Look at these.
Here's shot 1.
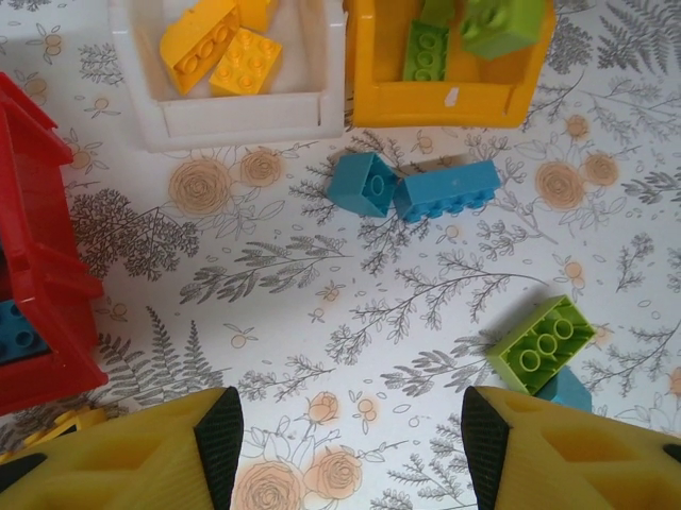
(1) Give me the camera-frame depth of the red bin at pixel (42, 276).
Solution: 17.8 centimeters
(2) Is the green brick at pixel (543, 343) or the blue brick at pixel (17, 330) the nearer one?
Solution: The blue brick
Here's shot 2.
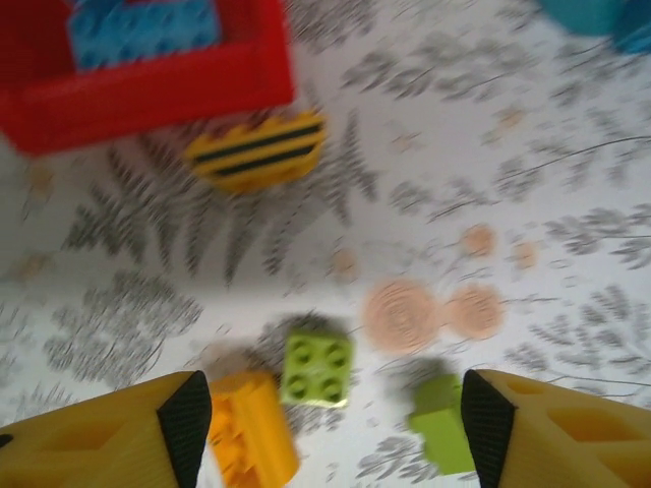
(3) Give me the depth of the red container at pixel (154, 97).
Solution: 16.3 centimeters
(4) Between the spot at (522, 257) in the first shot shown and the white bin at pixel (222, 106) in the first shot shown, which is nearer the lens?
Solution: The white bin at pixel (222, 106) in the first shot shown
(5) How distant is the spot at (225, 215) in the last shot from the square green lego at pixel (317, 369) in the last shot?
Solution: 8.8 centimeters
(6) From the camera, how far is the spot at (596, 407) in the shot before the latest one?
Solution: 27.5 centimeters
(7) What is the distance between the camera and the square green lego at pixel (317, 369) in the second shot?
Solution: 18.3 centimeters
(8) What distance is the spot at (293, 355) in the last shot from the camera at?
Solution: 18.2 centimeters
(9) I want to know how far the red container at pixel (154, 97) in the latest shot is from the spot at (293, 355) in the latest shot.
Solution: 12.7 centimeters
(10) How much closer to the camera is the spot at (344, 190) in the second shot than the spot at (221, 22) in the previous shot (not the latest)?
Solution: 6.9 centimeters
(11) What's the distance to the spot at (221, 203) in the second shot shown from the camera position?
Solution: 19.9 centimeters
